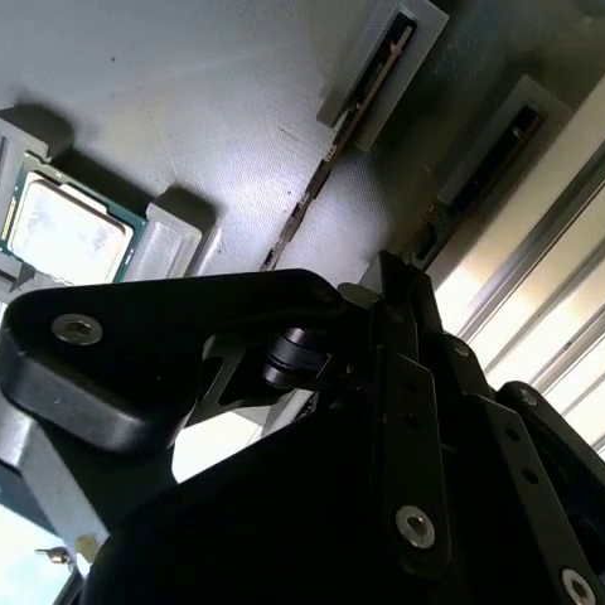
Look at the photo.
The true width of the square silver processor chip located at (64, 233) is 3 cm.
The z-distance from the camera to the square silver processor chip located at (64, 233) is 15 cm.
